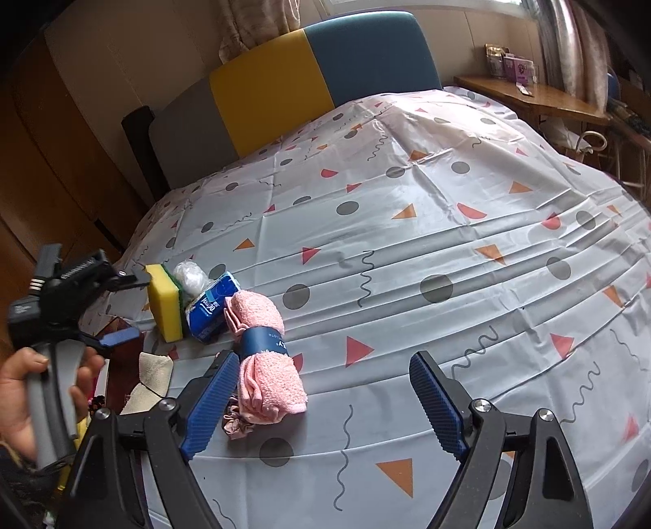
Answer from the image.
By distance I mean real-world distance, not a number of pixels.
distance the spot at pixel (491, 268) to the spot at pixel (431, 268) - 6.1 cm.
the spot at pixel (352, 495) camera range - 12.9 cm.
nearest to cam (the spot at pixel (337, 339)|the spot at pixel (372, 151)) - The spot at pixel (337, 339).
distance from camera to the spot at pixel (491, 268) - 19.9 cm.
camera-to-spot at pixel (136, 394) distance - 20.6 cm.
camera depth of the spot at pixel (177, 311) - 25.5 cm.
